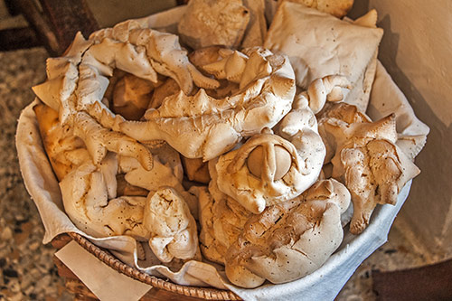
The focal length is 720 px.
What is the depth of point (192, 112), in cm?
68.7
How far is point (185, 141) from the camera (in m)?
0.684
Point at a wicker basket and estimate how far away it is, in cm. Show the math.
Location: (149, 277)
Edges: (68, 234), (240, 299)
Span in the image = √((240 − 68)² + (299 − 234)²) = 184 px
Real span ≈ 18.1 cm
Depth = focal length × real span / span in the image = 720 × 18.1 / 184 = 70.8 cm
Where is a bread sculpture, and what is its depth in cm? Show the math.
Location: (93, 73)
Edges: (59, 115), (176, 42)
Span in the image = √((176 − 59)² + (115 − 42)²) = 138 px
Real span ≈ 15.2 cm
Depth = focal length × real span / span in the image = 720 × 15.2 / 138 = 79.3 cm
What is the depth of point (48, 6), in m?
0.879
